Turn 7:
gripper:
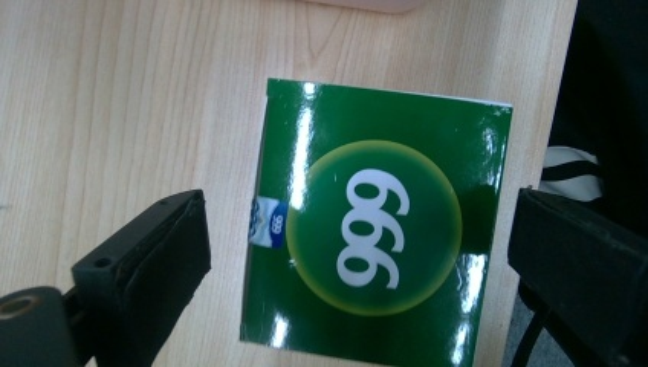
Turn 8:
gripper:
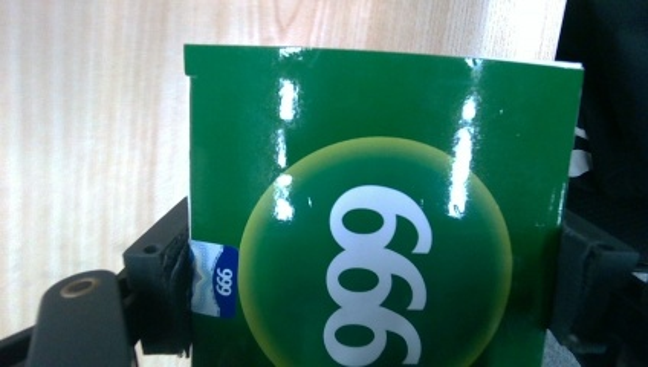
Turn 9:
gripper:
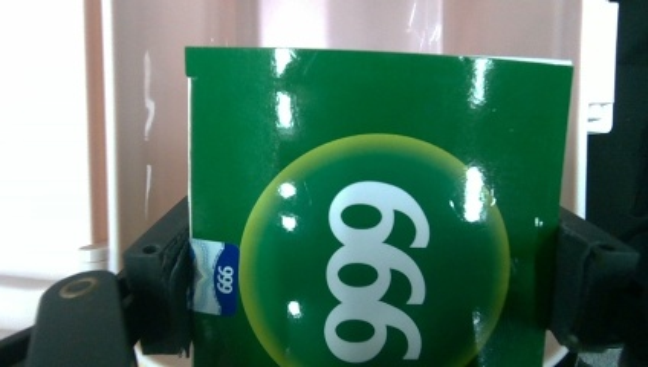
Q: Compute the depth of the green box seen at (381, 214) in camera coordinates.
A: 68 mm
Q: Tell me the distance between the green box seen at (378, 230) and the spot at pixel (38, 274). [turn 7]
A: 206 mm
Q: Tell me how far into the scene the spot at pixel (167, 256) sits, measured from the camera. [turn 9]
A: 67 mm
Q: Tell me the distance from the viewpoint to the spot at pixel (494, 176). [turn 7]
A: 99 mm
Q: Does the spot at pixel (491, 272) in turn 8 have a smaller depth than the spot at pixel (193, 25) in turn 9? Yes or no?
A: yes
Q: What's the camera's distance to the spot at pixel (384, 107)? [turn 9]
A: 66 mm
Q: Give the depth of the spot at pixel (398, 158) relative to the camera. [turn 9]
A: 67 mm
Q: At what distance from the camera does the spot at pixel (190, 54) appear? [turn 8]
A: 65 mm
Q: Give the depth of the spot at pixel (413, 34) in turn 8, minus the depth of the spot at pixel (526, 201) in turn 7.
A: 60 mm
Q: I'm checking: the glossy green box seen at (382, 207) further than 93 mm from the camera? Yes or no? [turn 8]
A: no
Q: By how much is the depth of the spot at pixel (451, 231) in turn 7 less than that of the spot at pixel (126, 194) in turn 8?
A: 62 mm
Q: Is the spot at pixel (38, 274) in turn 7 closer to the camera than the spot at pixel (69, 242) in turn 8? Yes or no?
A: no
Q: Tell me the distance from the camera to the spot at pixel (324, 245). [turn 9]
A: 70 mm
